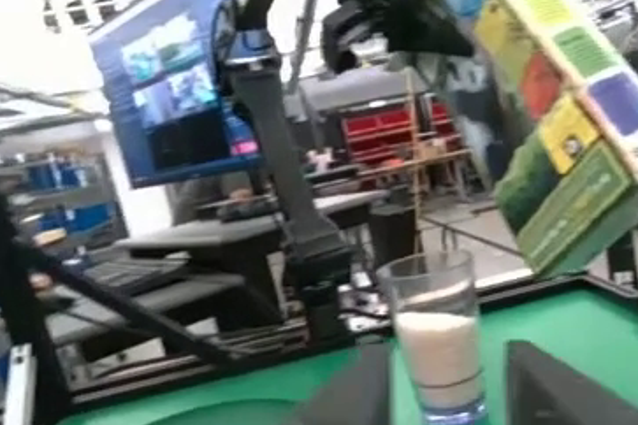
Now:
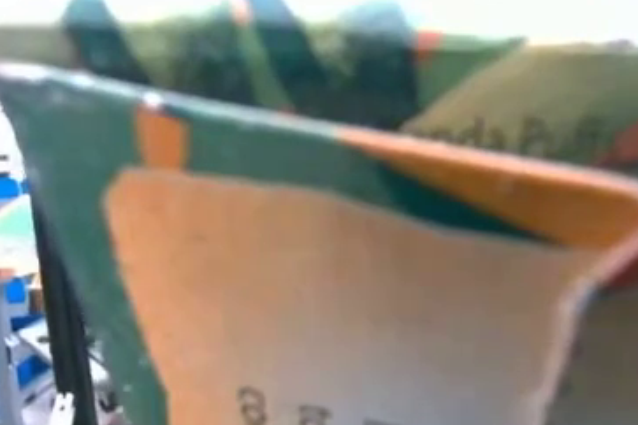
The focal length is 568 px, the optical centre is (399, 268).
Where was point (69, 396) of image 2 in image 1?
[26, 347]
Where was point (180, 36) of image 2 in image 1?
out of view
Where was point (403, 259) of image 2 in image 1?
out of view
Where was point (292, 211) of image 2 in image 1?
out of view
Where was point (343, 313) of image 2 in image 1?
out of view
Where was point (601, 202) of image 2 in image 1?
out of view
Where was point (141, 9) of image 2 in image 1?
out of view
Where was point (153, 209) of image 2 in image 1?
out of view
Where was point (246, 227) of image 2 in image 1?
out of view
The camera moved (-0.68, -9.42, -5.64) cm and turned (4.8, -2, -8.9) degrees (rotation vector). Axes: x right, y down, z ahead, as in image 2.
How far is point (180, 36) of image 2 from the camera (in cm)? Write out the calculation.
Match in image 1: out of view, so can't triangulate
Depth by eye ≈ 4.4 cm
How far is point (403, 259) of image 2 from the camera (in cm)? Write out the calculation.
Match in image 1: out of view, so can't triangulate
Depth by eye ≈ 4.5 cm
